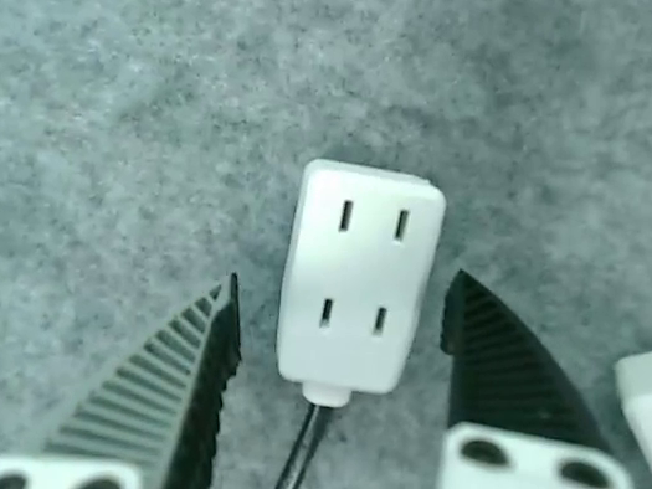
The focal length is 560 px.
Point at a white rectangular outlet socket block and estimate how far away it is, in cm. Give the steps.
Location: (368, 222)
Endpoints: (284, 274), (420, 301)
Size in the image = √((420 - 284)² + (301 - 274)²) = 139 px
Actual size ≈ 3.0 cm
Depth = focal length · actual size / size in the image = 560 · 3.0 / 139 = 12.1 cm
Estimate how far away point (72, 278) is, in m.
0.133
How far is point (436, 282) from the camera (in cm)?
14.4
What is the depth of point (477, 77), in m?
0.143
